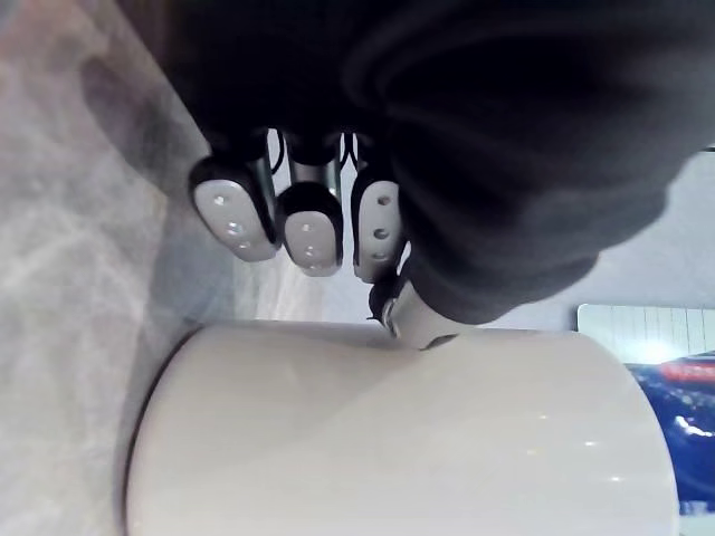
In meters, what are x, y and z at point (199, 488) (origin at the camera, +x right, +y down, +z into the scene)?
(-0.044, 0.054, 0.089)

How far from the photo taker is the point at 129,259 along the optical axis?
0.088 meters

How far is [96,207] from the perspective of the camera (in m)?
0.076

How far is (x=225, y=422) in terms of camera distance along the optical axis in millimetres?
95

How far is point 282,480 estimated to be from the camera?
89 mm

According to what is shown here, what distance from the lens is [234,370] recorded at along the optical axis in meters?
0.106

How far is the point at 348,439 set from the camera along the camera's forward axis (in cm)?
9.2

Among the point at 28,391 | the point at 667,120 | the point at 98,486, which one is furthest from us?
the point at 98,486

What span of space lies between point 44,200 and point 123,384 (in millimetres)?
53

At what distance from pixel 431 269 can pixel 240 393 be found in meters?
0.067

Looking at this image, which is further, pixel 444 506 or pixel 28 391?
pixel 444 506

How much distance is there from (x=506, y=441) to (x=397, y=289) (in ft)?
0.169

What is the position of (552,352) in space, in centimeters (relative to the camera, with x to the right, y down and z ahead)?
(6.3, 2.5, 11.6)

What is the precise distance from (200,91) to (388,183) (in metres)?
0.045

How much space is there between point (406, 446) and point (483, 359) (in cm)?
3.8

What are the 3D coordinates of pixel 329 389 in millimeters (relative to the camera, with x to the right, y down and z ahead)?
(-11, 32, 100)

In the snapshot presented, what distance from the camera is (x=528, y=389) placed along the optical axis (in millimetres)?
103

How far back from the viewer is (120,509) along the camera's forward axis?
3.89 inches

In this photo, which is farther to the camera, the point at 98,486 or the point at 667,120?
the point at 98,486

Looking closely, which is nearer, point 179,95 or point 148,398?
point 179,95

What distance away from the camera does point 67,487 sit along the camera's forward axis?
7.8cm

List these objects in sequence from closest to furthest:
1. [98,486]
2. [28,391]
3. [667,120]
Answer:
[667,120] → [28,391] → [98,486]

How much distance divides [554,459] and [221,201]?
11.3 centimetres
